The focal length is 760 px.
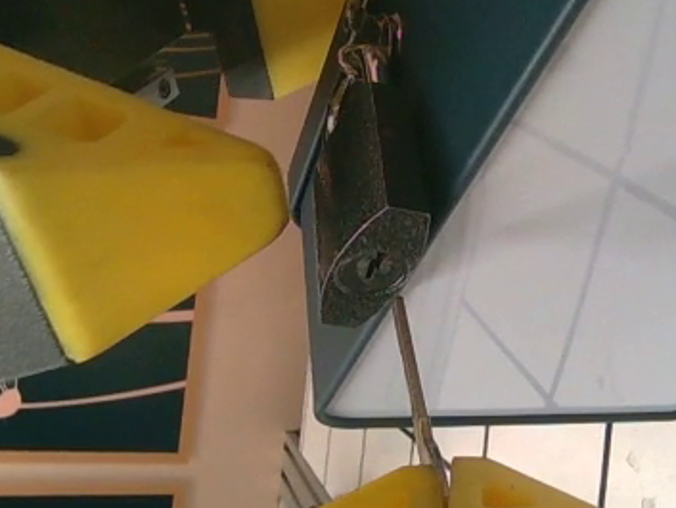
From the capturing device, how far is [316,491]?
0.676 m

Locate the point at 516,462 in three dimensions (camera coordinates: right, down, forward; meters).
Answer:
(0.080, 0.094, 0.337)

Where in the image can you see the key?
(416,399)

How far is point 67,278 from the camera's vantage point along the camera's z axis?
0.111 meters

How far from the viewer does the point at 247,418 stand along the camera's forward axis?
82.1cm

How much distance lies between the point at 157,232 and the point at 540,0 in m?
0.062

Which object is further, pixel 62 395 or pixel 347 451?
pixel 62 395

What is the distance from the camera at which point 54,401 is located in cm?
78.0

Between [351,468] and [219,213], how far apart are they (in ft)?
1.635

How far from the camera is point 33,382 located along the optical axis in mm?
774

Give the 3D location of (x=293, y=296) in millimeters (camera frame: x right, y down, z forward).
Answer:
(-44, 44, 807)

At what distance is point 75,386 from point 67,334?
0.711 meters

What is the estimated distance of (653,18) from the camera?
0.086 metres

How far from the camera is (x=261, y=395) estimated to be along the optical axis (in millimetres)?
820

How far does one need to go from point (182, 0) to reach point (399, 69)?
0.108 m

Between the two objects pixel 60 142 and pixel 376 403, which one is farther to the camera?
pixel 376 403

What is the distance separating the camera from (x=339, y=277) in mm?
118

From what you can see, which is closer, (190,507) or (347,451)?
(347,451)
